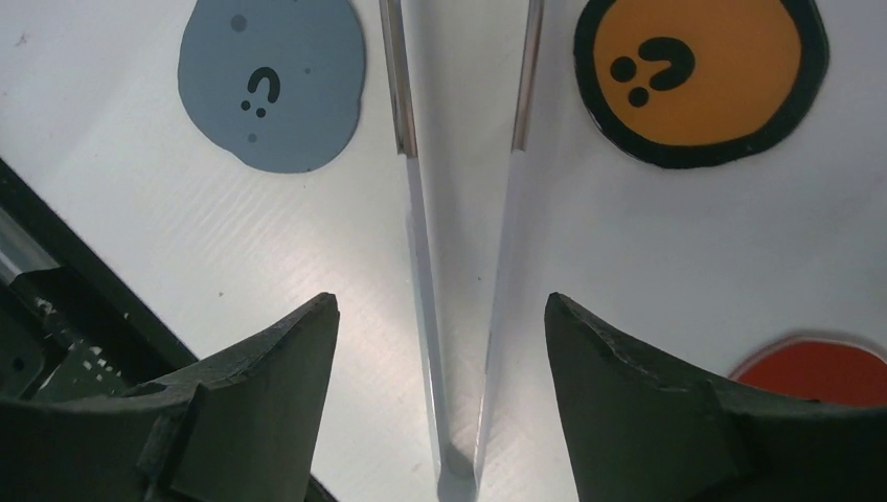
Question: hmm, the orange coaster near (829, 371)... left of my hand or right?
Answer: Right, I think.

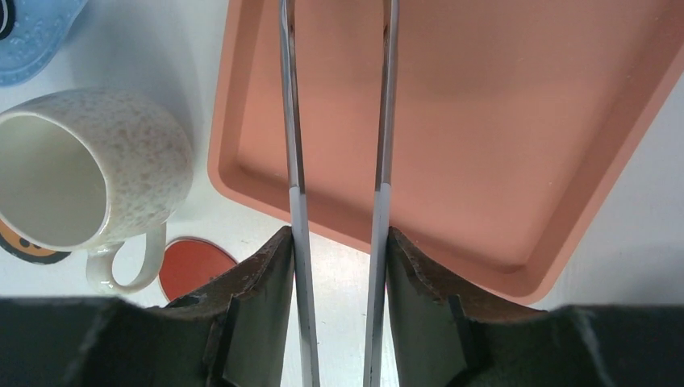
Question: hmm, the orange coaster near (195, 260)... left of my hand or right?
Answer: Left, I think.

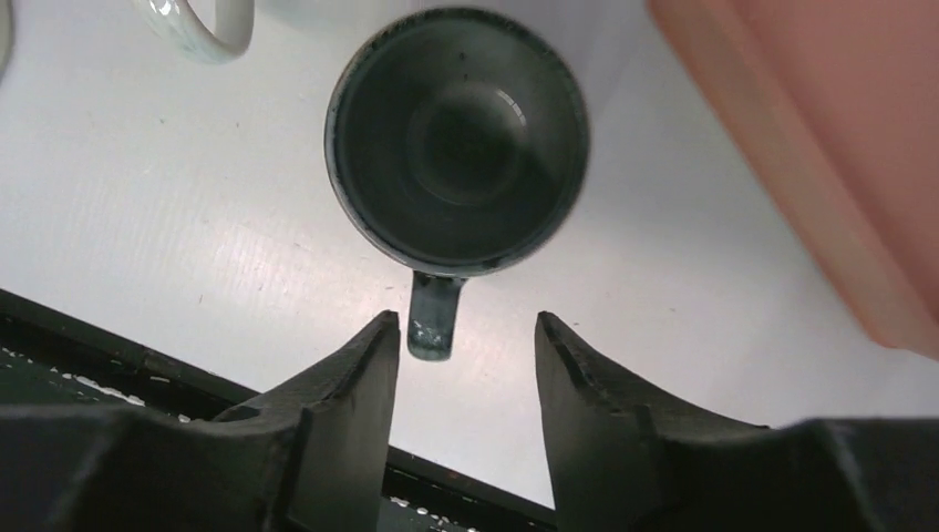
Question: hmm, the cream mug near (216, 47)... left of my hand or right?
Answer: Left, I think.

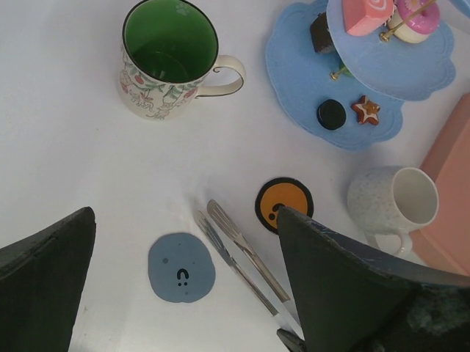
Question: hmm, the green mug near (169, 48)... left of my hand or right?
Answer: Left, I think.

